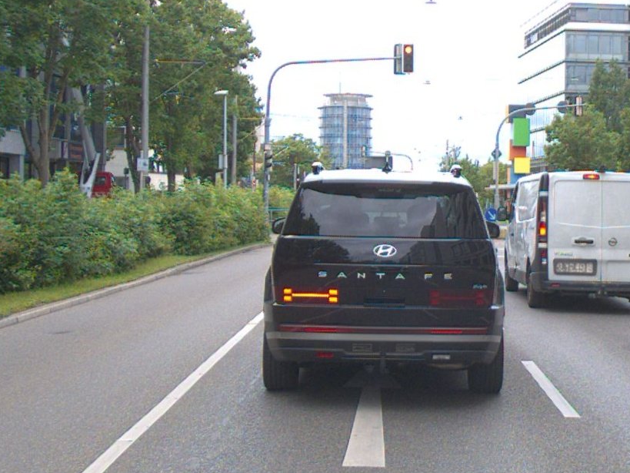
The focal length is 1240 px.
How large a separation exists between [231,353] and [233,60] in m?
51.2

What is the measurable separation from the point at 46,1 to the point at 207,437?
2855 centimetres

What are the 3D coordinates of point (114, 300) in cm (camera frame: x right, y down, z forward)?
(-310, 95, 1977)

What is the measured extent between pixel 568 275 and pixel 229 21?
5574 cm

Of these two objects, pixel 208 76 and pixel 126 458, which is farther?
pixel 208 76

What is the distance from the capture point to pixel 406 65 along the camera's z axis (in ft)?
135

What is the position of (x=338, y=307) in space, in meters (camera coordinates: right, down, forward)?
(0.16, 0.47, 8.73)

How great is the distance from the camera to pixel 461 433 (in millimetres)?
8132

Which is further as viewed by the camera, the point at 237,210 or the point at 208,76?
the point at 208,76

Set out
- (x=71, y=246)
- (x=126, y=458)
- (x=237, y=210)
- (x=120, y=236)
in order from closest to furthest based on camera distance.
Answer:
(x=126, y=458), (x=71, y=246), (x=120, y=236), (x=237, y=210)

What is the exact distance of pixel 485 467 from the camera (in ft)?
23.4

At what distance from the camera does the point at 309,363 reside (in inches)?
345

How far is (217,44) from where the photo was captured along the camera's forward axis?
63.4m

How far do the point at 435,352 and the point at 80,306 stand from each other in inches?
431

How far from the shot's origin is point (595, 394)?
9.81 metres

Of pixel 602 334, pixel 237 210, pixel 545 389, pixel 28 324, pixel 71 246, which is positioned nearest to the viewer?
pixel 545 389

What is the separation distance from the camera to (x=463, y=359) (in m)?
8.75

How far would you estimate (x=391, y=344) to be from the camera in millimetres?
8824

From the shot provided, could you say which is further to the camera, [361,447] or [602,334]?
[602,334]

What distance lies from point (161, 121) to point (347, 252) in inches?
2062

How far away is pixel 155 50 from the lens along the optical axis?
56.4m

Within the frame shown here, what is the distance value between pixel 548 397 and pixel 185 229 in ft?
72.1

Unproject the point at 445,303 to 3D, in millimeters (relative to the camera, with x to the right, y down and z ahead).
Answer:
(923, 456, 8746)
